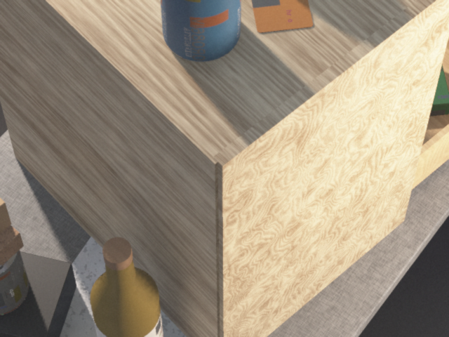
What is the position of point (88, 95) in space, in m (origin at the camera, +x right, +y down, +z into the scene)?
(-0.139, -0.075, 1.383)

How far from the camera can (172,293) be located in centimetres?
159.3

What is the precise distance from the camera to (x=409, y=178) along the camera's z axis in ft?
5.38

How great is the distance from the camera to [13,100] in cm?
162.5

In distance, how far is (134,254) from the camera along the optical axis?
1622 mm

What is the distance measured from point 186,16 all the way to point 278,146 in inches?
6.22

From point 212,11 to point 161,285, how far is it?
500 mm

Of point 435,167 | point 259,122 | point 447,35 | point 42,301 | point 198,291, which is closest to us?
point 259,122

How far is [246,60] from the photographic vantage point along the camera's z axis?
127.0 centimetres

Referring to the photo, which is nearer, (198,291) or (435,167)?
(198,291)

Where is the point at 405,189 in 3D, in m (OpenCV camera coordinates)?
(0.221, 0.025, 1.656)

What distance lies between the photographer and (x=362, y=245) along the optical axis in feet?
5.55

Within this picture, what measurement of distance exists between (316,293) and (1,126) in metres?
1.07

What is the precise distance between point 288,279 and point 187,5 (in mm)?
481

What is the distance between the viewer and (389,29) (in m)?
1.29

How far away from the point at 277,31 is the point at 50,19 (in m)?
0.23

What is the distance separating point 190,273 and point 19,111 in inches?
12.57

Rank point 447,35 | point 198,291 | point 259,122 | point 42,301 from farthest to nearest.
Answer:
point 42,301
point 198,291
point 447,35
point 259,122

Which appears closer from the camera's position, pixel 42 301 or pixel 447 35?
pixel 447 35

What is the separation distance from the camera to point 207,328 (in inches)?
61.69

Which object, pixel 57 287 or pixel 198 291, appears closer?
pixel 198 291

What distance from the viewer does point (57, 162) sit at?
1.64 meters

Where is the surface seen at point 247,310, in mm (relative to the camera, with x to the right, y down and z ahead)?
(26, 162, 1544)
